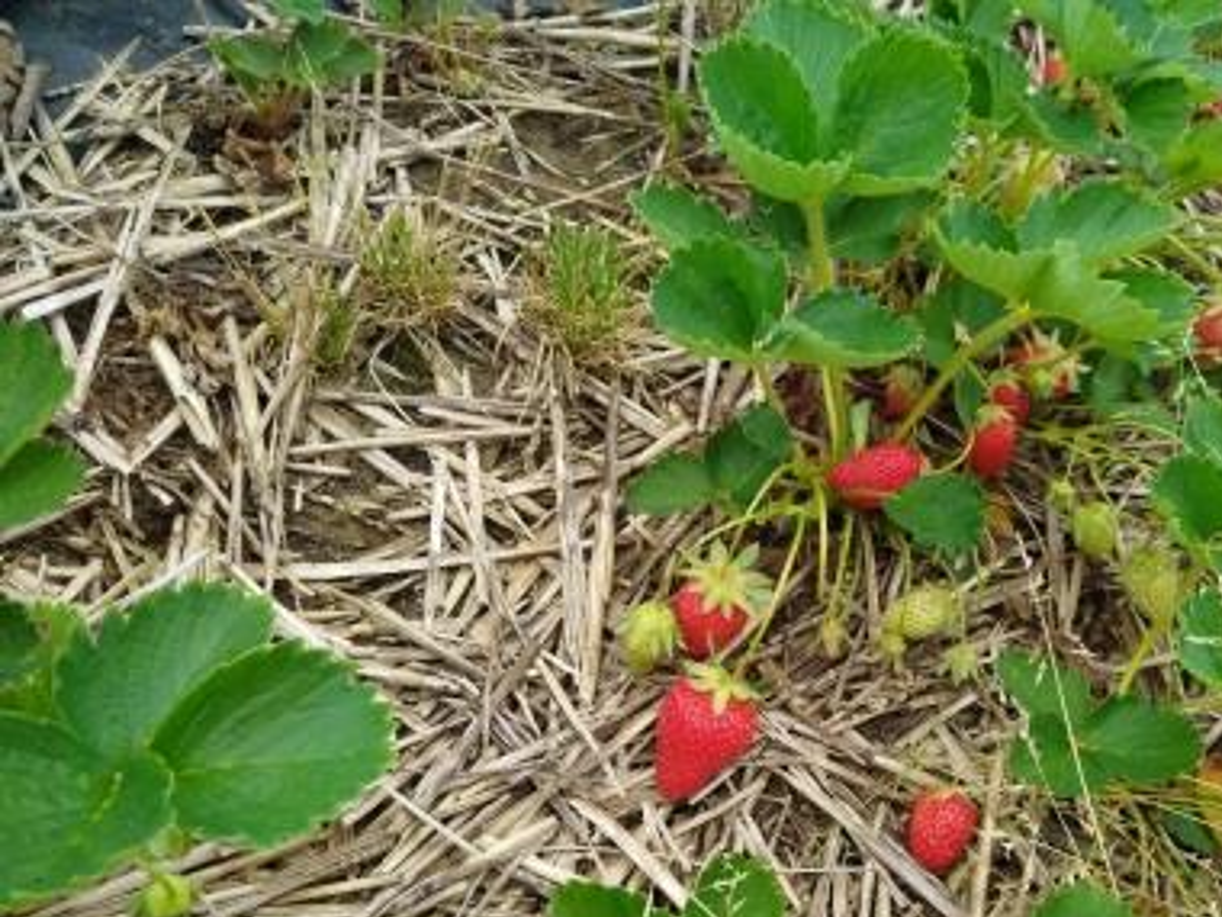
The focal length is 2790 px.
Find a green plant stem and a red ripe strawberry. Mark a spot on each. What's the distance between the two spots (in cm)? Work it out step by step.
Green plant stem: at (824, 284), depth ≈ 92.9 cm
Red ripe strawberry: at (702, 731), depth ≈ 88.3 cm
Gap across the image ≈ 15.1 cm
Depth gap = 92.9 − 88.3 = 4.6 cm
Total distance = √(gap across the image² + depth gap²) = √(15.1² + 4.6²) = 15.8 cm
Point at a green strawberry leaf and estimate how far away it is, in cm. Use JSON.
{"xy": [274, 744], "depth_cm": 74.6}
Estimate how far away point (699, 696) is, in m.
0.887
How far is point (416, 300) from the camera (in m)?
0.991
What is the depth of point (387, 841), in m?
0.872
